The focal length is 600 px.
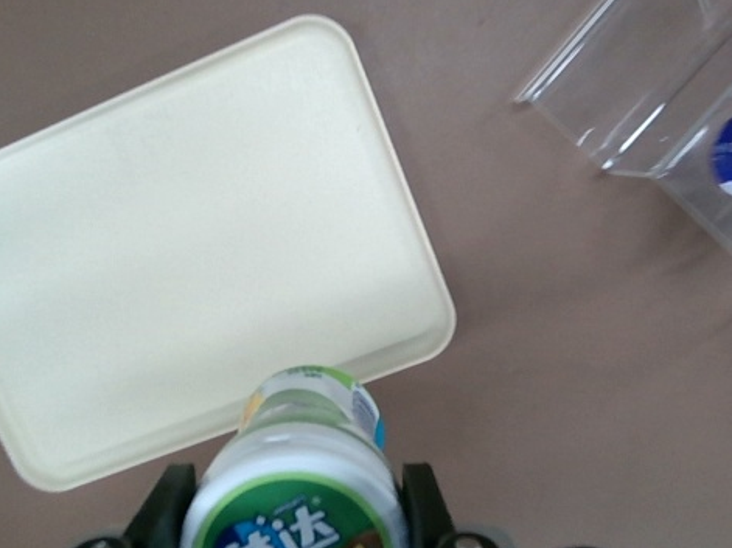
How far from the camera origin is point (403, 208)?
0.449 meters

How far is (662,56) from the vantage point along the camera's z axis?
429 millimetres

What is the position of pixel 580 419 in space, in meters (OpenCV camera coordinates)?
(0.168, 0.115, 0.475)

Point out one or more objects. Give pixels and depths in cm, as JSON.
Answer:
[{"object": "gum", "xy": [292, 536], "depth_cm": 13.1}, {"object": "tray", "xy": [171, 241], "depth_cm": 45.5}]

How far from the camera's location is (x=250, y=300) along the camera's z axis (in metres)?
0.462

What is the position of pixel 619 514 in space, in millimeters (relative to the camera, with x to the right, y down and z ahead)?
(204, 195, 487)

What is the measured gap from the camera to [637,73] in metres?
0.432

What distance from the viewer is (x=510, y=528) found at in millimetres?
491

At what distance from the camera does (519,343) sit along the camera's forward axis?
0.466 m

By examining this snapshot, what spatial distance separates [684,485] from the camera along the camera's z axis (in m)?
0.483

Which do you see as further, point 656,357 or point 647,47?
point 656,357

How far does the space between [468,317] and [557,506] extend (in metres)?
0.175

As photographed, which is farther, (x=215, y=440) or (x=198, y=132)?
(x=215, y=440)

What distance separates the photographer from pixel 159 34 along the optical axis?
0.431m

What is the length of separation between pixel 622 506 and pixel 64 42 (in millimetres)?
563

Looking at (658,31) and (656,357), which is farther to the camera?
(656,357)

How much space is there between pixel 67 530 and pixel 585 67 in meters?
0.554

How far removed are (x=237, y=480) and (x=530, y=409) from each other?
1.259 feet
